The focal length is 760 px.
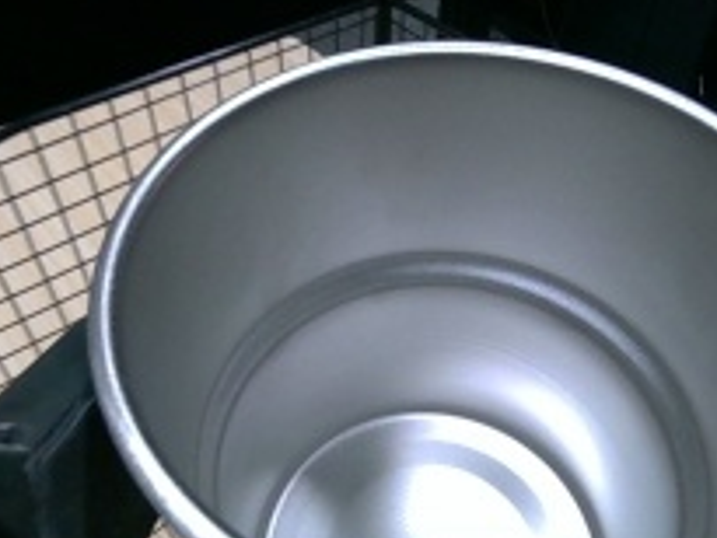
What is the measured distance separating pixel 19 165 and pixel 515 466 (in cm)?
42.8

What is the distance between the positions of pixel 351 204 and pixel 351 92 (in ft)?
0.05

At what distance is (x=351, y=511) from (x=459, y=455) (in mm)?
22

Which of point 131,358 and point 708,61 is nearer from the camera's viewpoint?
point 131,358

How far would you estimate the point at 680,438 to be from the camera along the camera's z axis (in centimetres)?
9.7

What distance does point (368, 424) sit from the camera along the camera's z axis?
0.421ft

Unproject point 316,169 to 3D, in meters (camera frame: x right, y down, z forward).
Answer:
(-0.005, -0.013, 0.097)

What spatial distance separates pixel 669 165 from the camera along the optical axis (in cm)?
8.9

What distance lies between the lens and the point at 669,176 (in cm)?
8.9

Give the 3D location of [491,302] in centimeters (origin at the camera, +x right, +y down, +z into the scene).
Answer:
(2.0, 0.5, 11.6)

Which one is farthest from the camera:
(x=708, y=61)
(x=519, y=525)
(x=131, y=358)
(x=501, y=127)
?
(x=708, y=61)

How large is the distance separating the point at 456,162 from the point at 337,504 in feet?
0.18

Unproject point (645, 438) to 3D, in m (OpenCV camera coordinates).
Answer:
(0.040, 0.023, 0.103)

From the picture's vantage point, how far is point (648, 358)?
0.10m

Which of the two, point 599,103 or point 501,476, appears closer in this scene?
point 599,103

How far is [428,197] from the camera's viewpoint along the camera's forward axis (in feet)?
0.34

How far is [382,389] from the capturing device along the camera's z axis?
4.99 inches

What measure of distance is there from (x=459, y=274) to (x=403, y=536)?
41mm

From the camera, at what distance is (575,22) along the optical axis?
5.425 feet

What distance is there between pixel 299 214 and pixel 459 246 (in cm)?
2.5

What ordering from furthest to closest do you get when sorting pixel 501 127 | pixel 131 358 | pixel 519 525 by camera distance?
1. pixel 519 525
2. pixel 501 127
3. pixel 131 358

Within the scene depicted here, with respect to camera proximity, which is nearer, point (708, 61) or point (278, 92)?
point (278, 92)

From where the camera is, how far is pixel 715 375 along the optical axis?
0.09 m
